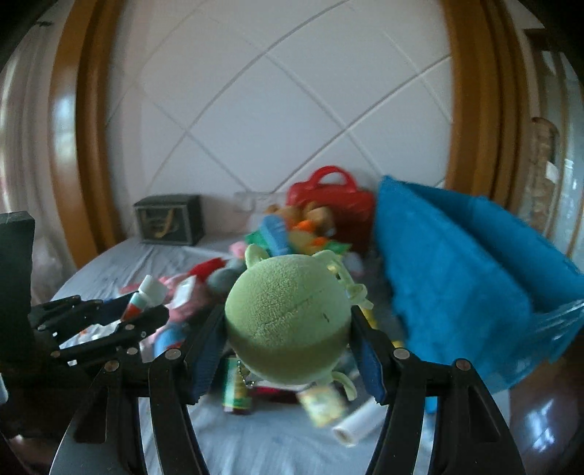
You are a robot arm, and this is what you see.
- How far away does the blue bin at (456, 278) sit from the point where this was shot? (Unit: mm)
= 230
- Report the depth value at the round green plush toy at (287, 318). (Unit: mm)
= 77
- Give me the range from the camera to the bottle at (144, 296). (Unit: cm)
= 15.4
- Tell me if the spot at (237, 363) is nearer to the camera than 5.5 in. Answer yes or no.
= No
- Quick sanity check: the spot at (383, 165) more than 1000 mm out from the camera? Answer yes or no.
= No
